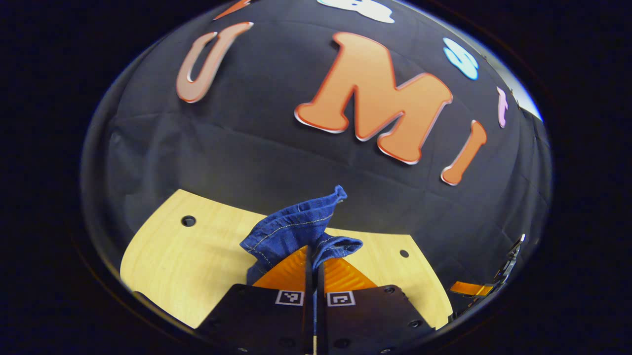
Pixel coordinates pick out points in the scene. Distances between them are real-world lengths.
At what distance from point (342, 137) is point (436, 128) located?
264 millimetres

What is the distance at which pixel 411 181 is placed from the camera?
0.385 meters

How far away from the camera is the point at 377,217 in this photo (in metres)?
0.451

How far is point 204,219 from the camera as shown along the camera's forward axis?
0.341m

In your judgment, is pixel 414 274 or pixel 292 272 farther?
pixel 414 274

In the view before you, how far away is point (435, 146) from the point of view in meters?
0.329

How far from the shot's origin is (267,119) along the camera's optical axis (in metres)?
0.288

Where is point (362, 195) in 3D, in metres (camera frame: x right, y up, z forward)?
(0.124, -0.043, 0.401)

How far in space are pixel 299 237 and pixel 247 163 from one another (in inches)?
10.85

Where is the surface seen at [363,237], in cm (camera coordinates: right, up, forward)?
(15.0, -20.5, 45.0)

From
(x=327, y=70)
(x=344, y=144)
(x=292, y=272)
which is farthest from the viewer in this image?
(x=344, y=144)

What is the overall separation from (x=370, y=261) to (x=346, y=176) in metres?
0.284

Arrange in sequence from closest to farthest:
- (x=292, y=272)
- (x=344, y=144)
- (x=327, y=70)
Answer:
(x=292, y=272) < (x=327, y=70) < (x=344, y=144)

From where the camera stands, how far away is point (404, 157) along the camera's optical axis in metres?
0.346

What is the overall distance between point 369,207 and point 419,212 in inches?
8.60

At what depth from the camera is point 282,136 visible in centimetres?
31.2

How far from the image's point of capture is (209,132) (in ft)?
0.981

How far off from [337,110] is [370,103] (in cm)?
7.3

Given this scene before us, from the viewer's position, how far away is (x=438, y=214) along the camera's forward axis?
0.468 metres

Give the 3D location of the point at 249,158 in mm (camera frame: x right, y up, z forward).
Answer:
(-152, 59, 338)

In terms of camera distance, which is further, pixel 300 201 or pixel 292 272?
pixel 300 201

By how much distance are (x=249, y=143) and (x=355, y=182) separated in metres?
0.269
